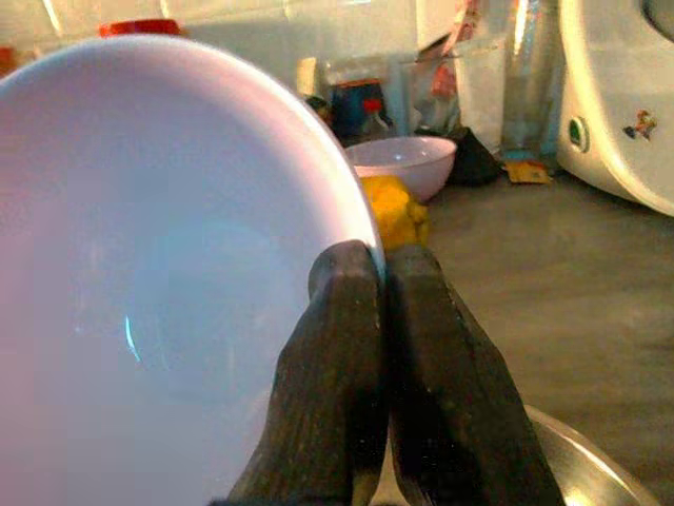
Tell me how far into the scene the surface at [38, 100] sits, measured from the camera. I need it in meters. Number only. 0.112
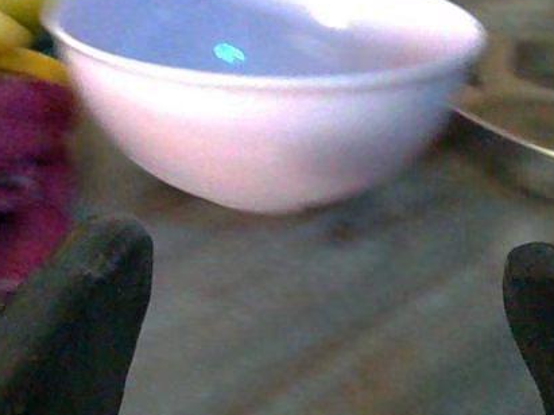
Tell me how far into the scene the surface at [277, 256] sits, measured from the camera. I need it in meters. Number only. 0.161
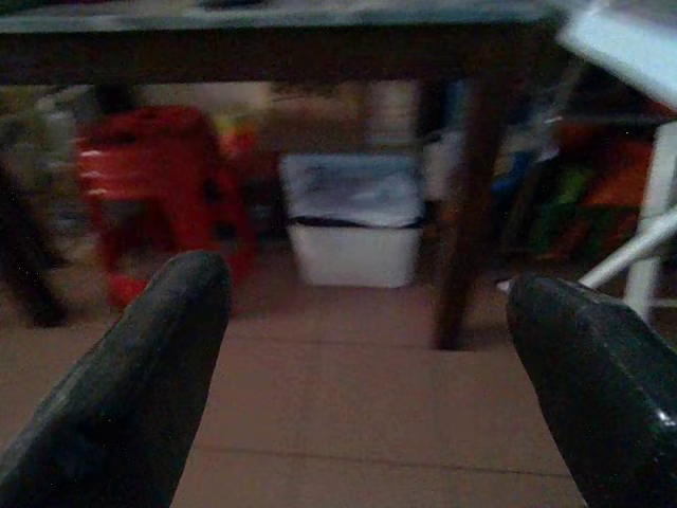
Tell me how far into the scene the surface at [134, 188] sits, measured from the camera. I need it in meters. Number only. 0.879
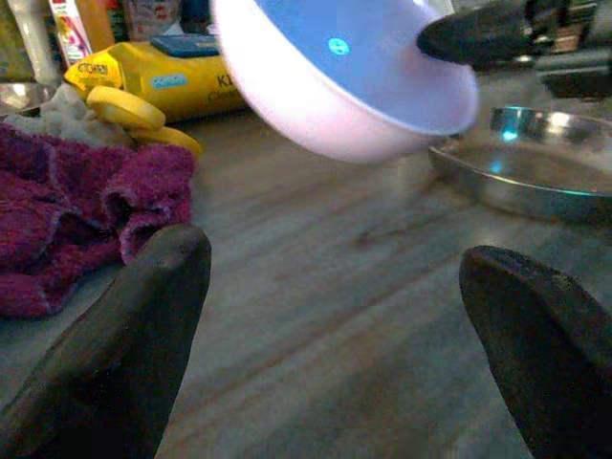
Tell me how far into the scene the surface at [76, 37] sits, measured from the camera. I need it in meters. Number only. 0.381
